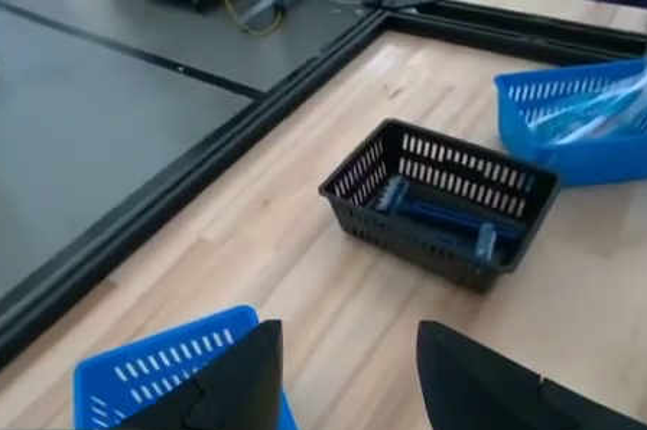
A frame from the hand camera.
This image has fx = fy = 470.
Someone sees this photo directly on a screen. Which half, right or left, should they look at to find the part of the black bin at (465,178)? right
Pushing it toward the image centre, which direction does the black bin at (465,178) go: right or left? left
